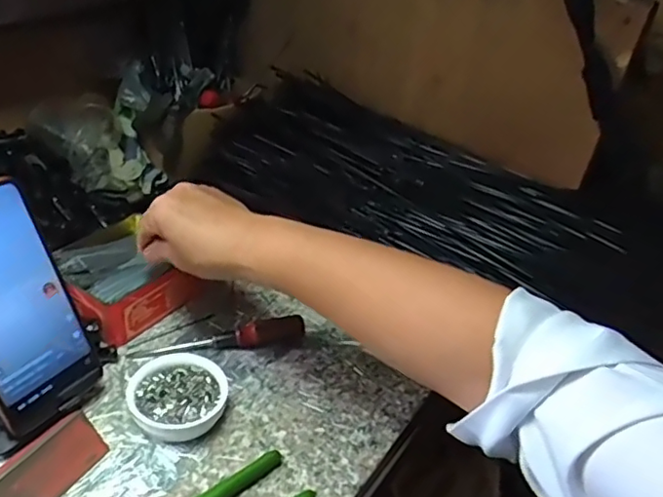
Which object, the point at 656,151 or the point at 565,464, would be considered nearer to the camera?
the point at 565,464

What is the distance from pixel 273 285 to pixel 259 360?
11.6cm

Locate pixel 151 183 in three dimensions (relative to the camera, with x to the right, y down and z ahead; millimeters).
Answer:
(-242, -87, 768)

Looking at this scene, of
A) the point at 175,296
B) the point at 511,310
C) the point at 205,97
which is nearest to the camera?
the point at 511,310

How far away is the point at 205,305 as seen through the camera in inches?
22.17

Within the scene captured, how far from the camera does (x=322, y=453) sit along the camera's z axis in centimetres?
43.6

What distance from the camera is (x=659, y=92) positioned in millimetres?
743

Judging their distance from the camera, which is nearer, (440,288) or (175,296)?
(440,288)

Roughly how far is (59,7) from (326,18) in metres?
0.350

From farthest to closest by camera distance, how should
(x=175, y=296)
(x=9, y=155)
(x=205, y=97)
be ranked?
(x=205, y=97) → (x=9, y=155) → (x=175, y=296)

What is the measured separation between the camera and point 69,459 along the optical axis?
383mm

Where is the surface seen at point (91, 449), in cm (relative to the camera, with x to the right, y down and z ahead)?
(-16.9, 14.1, 39.9)

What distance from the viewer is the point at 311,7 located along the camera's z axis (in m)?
0.825

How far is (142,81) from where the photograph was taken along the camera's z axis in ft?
2.437

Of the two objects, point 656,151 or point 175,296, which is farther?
point 656,151

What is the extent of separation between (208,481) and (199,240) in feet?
0.565

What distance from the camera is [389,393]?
1.623 ft

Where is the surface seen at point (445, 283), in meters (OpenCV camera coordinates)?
(0.074, 0.023, 0.386)

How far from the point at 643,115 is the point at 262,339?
56.0 centimetres

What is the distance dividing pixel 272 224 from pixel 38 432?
224 millimetres

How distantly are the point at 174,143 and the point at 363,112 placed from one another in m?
0.250

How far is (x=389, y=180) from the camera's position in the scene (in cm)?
69.1

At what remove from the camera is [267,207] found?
704 millimetres
